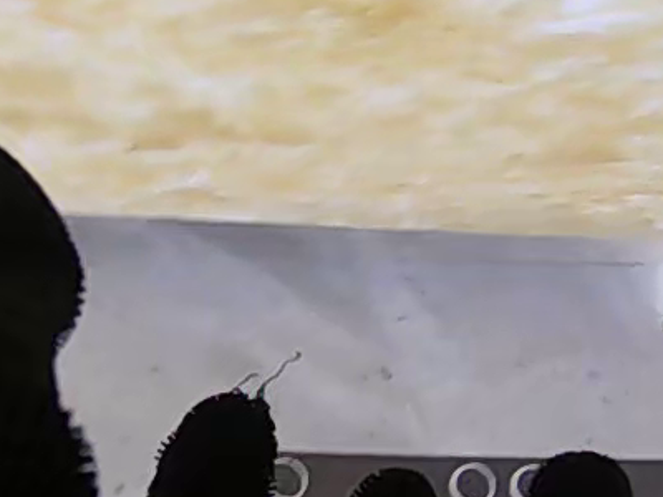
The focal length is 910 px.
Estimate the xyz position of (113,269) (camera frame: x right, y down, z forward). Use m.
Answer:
(-0.151, 0.015, 0.619)

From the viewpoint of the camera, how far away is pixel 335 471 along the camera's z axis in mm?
610

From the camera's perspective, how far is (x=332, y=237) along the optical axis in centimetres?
65.3

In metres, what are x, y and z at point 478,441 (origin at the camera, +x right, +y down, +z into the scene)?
(0.102, 0.137, 0.636)

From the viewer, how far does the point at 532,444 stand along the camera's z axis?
2.098ft

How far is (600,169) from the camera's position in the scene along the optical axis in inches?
18.81

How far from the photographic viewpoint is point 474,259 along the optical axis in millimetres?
668

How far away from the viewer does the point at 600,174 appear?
0.483m

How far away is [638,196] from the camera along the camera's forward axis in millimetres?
521

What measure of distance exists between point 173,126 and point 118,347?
23.0cm

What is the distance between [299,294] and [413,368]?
0.316 ft

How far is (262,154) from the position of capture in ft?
1.488

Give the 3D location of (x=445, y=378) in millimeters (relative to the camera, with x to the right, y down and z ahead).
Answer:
(79, 93, 644)

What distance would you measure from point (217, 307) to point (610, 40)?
352 millimetres

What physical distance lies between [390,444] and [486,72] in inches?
12.86

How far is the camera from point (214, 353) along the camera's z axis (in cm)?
61.5

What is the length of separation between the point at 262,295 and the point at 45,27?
0.326 m
